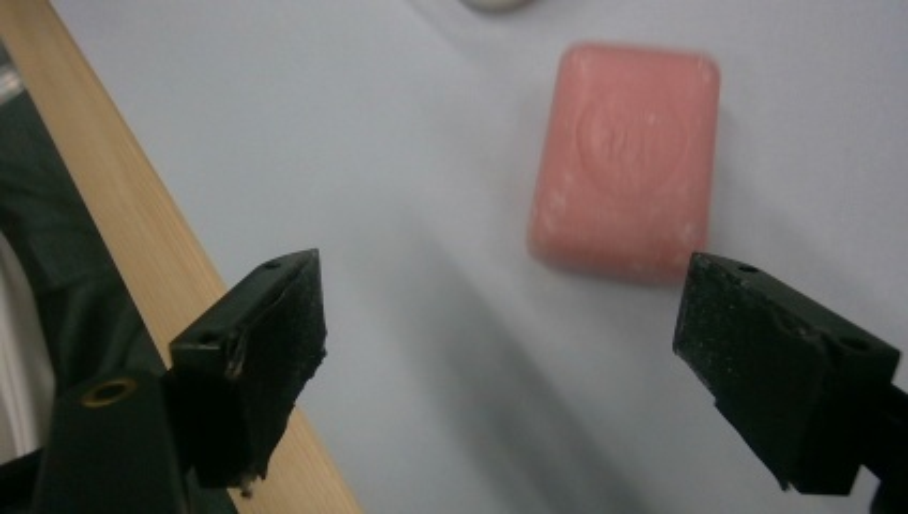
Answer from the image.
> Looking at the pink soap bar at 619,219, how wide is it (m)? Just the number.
0.05
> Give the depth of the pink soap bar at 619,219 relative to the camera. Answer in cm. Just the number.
14
